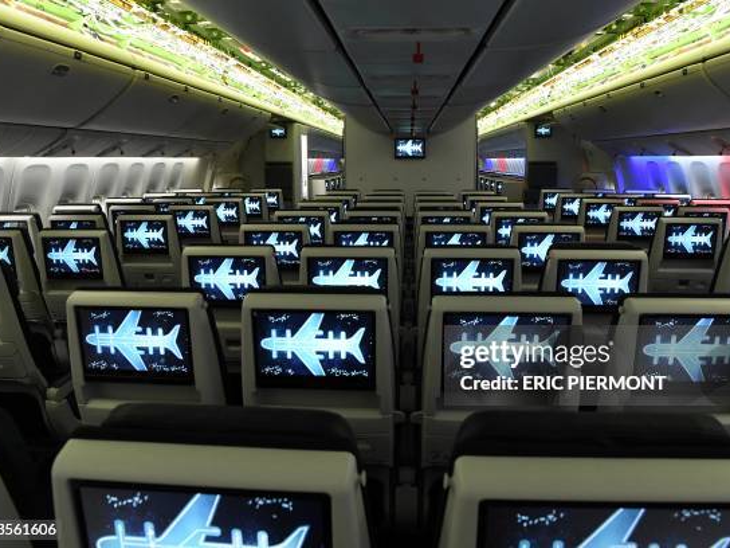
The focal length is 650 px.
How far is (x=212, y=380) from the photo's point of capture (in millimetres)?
3480

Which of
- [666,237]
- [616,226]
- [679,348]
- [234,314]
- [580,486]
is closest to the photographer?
[580,486]

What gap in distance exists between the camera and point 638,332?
3212 millimetres

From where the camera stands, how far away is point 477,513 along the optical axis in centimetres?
127

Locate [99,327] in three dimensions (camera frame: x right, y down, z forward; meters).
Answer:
(-1.38, 0.28, 3.41)

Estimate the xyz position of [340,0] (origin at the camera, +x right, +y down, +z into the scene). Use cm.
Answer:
(-15, -166, 396)

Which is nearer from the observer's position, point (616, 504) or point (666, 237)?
point (616, 504)

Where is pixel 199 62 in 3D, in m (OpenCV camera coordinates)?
(-3.46, -4.41, 13.64)

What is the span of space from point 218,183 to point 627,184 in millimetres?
16389

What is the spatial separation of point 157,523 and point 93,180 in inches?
686

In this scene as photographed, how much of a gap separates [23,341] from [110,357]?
1.42 m

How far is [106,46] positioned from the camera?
30.4 feet

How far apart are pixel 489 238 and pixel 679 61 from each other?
556 cm

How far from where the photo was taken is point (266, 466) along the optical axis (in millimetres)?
1318

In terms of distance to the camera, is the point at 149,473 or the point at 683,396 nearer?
the point at 149,473

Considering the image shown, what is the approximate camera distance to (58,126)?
1092 cm

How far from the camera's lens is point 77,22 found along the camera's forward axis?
8.49 m

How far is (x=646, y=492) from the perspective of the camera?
1.23m

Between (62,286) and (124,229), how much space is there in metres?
1.57

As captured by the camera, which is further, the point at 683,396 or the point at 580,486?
the point at 683,396

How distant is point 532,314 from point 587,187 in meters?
25.0

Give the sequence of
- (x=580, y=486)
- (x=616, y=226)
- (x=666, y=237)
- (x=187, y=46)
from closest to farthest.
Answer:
(x=580, y=486) → (x=666, y=237) → (x=616, y=226) → (x=187, y=46)

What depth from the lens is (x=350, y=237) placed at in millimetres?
7357
